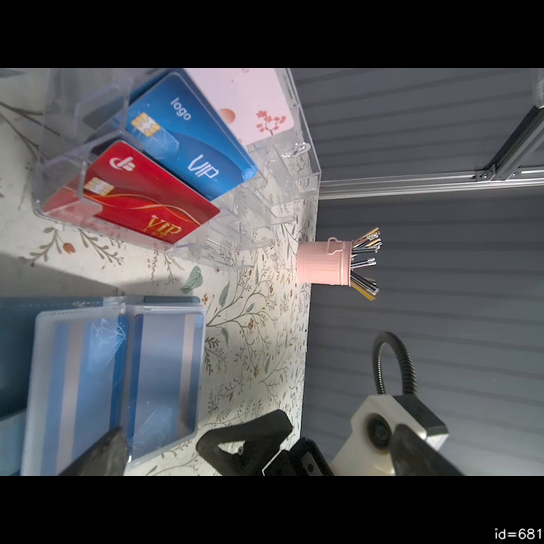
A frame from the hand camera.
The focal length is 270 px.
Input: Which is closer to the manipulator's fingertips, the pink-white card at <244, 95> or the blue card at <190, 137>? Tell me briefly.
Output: It's the blue card.
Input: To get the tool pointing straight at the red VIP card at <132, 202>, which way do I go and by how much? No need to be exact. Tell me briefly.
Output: It needs 7 cm left and 6 cm up.
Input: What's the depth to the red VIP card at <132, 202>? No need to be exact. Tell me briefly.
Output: Roughly 15 cm.
